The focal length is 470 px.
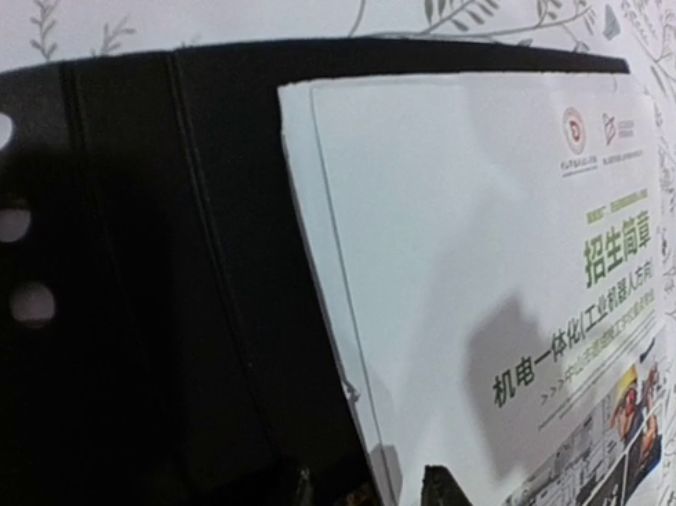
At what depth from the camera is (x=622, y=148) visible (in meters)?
0.197

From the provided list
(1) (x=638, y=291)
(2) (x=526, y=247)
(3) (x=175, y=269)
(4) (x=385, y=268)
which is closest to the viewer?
(3) (x=175, y=269)

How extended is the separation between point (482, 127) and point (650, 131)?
0.166 m

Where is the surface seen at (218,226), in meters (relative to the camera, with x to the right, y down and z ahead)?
(-0.023, -0.005, 0.090)

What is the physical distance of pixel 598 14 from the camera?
19.0cm

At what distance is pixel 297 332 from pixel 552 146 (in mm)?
118

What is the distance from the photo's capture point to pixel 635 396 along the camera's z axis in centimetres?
21.5

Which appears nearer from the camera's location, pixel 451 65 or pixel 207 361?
pixel 207 361

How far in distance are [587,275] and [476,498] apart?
9.9 centimetres

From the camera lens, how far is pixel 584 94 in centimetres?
17.3

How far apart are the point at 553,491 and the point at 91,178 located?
0.651ft

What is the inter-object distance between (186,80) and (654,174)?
0.255 metres

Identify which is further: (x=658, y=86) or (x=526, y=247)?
(x=658, y=86)

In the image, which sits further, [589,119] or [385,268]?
[589,119]

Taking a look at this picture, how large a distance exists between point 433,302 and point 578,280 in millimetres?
84

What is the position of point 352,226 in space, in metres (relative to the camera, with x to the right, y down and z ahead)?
(0.003, -0.006, 0.108)

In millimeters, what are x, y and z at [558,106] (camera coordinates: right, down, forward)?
(84, -56, 160)

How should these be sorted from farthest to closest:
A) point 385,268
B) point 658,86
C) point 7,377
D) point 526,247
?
point 658,86 > point 526,247 > point 385,268 > point 7,377

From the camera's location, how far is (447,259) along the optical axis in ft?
0.413

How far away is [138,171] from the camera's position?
0.080m

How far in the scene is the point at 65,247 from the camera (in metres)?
0.072

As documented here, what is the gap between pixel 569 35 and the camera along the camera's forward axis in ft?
0.554

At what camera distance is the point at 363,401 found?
4.39 inches
